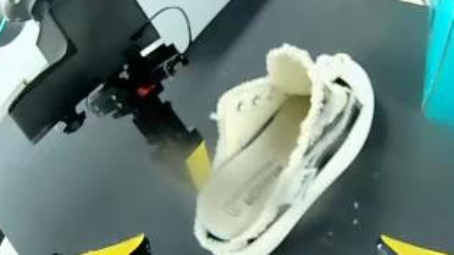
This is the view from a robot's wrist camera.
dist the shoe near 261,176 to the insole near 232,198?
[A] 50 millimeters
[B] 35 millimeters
B
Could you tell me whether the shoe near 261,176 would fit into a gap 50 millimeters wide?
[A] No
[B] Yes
A
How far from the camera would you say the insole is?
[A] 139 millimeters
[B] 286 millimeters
B
